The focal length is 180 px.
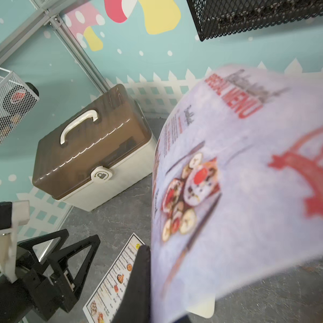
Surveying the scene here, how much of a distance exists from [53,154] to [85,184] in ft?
0.368

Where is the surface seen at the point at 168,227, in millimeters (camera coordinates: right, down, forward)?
(3, 24, 73)

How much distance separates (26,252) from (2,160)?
41.5 centimetres

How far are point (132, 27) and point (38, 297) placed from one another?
0.569m

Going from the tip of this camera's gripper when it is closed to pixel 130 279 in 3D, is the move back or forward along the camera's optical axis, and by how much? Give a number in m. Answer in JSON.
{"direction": "back", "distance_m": 0.024}

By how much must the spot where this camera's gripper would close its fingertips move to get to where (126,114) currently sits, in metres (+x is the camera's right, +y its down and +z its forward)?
(-0.077, -0.153, 0.323)

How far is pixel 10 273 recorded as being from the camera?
214 millimetres

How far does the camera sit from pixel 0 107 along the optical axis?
37.9cm

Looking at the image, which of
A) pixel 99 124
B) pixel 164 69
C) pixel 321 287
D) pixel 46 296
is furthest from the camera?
pixel 164 69

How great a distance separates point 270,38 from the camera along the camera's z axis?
38.0 cm

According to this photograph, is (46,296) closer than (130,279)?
No

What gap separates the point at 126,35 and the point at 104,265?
2.000ft

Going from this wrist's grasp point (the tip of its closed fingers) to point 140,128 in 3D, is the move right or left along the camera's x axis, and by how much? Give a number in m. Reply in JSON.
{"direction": "left", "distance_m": 0.047}

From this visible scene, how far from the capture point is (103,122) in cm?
44.3

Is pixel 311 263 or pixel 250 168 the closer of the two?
pixel 250 168

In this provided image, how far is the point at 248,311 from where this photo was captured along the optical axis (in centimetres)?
34.8

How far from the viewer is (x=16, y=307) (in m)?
0.210

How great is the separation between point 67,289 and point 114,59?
0.615 m

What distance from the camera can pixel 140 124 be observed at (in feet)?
1.447

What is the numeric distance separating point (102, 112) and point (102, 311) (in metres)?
0.461

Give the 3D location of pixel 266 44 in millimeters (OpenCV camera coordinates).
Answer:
(222, -232, 392)

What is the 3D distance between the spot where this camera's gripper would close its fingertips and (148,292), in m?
0.029

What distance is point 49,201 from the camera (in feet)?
2.153

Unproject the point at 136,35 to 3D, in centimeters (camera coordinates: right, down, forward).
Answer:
(-7.0, -33.1, 49.5)

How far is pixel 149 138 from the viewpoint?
47.3 centimetres

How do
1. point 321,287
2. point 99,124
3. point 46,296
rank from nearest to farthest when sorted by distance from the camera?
point 46,296
point 321,287
point 99,124
